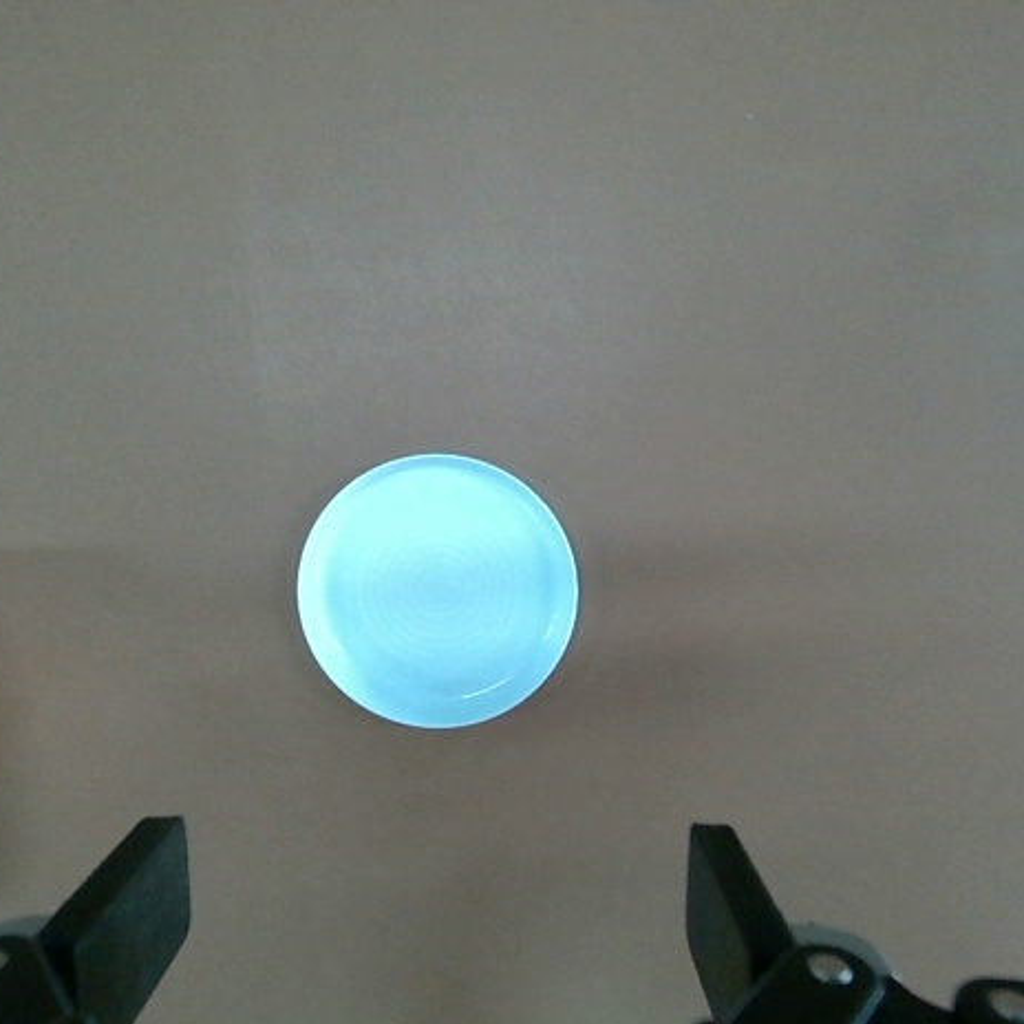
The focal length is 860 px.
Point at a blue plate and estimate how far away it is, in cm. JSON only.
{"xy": [435, 585], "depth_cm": 58.0}
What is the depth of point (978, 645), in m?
0.598
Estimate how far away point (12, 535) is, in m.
0.572
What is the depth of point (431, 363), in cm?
56.3
